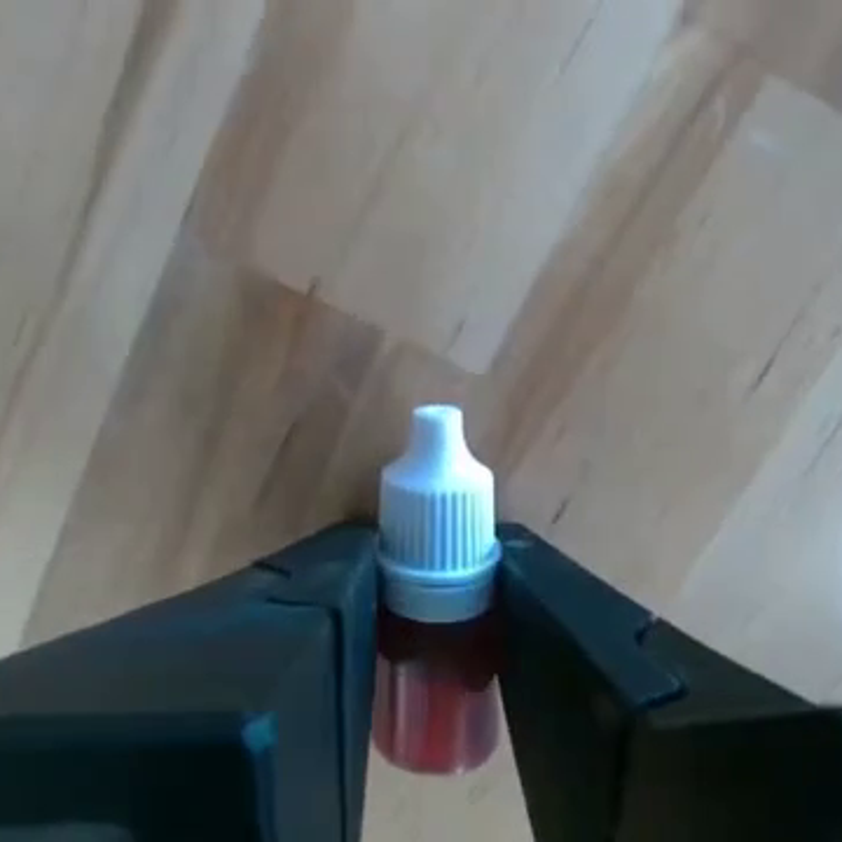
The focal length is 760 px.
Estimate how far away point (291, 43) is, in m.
0.078
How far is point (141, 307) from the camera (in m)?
0.085
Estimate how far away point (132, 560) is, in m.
0.095
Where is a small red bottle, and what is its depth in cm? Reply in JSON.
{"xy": [438, 613], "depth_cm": 8.7}
